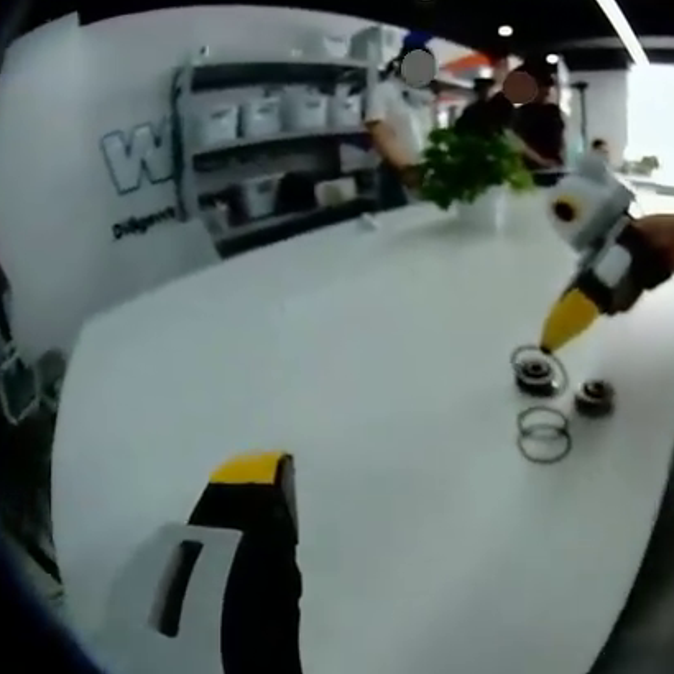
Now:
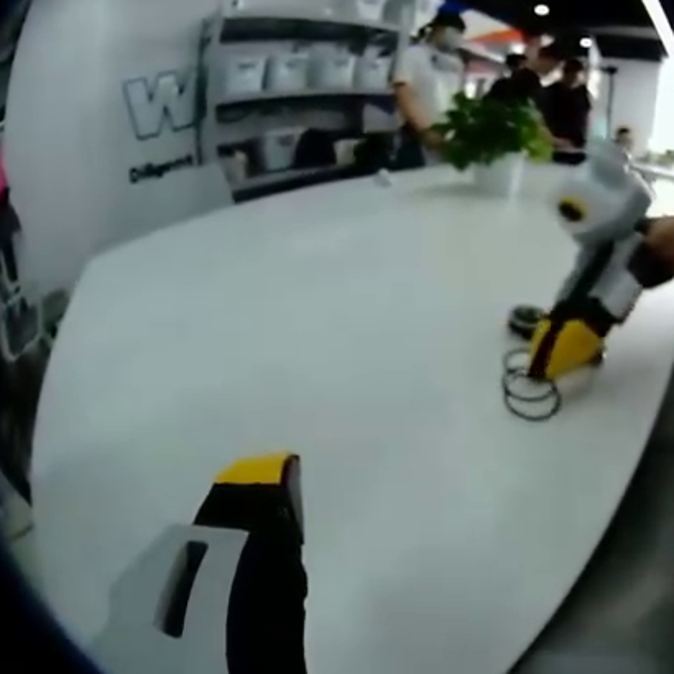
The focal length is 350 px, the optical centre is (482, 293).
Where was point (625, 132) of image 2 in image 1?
[601, 144]
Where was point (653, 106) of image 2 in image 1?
[625, 114]
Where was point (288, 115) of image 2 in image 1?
[265, 161]
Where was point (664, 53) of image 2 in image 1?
[631, 60]
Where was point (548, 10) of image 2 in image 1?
[511, 30]
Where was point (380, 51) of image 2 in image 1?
[350, 89]
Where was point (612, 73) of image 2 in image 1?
[582, 88]
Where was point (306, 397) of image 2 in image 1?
[326, 470]
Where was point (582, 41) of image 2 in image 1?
[549, 58]
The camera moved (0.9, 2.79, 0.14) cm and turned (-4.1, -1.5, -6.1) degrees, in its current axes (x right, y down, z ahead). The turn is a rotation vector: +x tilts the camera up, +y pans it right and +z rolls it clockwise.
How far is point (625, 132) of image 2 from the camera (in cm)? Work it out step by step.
Match in image 1: (601, 144)
Lens distortion: too large to triangulate
Depth by eye ≈ 419.0 cm
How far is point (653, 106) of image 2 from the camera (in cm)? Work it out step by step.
Match in image 1: (625, 114)
Lens distortion: too large to triangulate
Depth by eye ≈ 414.0 cm
